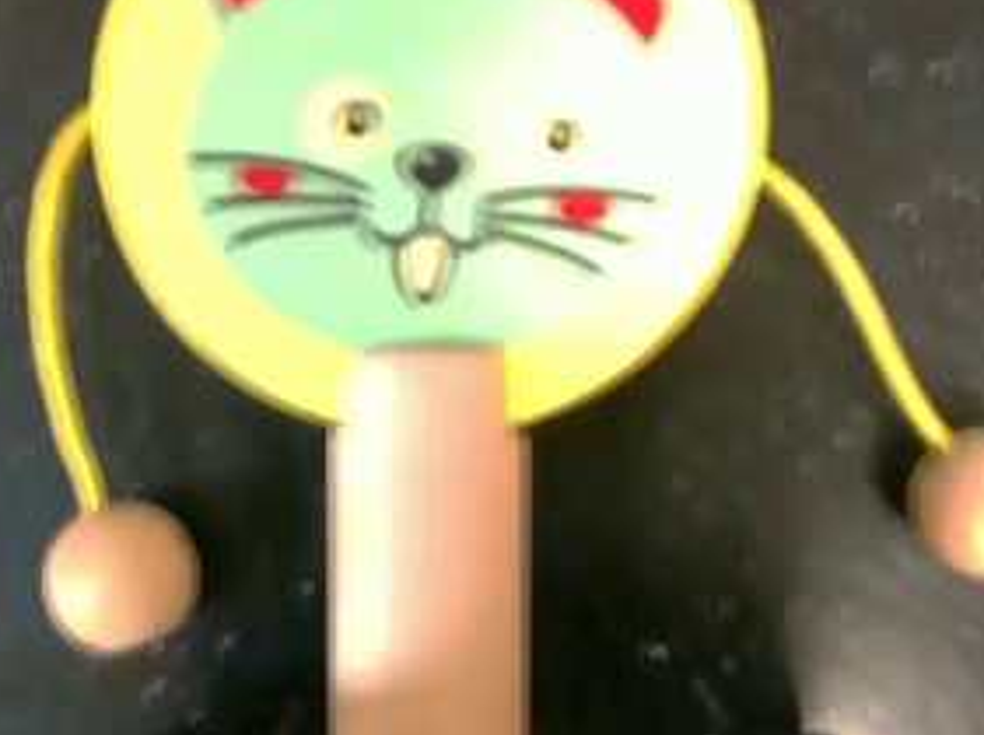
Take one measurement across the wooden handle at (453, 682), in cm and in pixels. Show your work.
Physical size ≈ 1.4 cm
Opposite edges: (327, 682), (527, 682)
Size in the image = 527 - 327 = 200 px
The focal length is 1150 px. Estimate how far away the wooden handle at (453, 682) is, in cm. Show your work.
Distance = focal length * physical size / size in the image = 1150 * 1.4 / 200 = 8.1 cm
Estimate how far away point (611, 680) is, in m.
0.10
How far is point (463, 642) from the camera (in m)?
0.07
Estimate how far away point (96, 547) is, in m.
0.09
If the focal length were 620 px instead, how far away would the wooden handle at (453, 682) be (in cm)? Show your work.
Distance = focal length * physical size / size in the image = 620 * 1.4 / 200 = 4.3 cm
